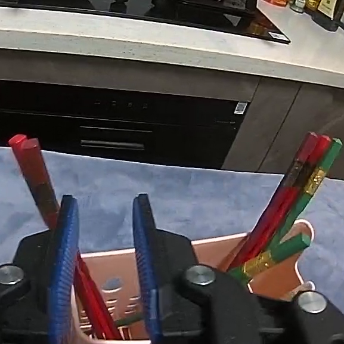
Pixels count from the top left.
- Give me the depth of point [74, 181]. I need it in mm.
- roughly 444 millimetres
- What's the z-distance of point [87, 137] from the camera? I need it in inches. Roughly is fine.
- roughly 32 inches
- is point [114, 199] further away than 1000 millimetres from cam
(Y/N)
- N
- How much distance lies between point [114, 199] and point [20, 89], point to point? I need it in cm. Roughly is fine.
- roughly 38 centimetres
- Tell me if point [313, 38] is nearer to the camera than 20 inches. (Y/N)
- N
